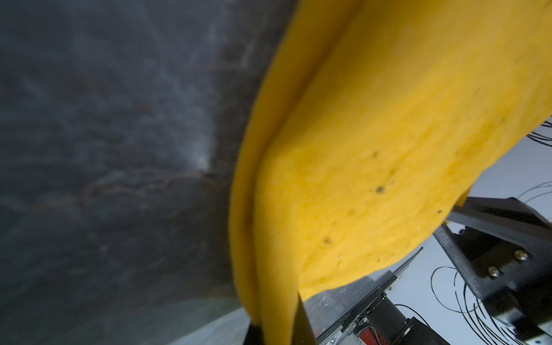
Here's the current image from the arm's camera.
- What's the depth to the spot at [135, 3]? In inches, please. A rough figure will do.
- About 1 inch.
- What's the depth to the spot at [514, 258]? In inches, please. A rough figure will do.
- About 6 inches.
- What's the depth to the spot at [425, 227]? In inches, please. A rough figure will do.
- About 5 inches.
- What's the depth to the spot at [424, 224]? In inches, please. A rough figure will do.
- About 5 inches.
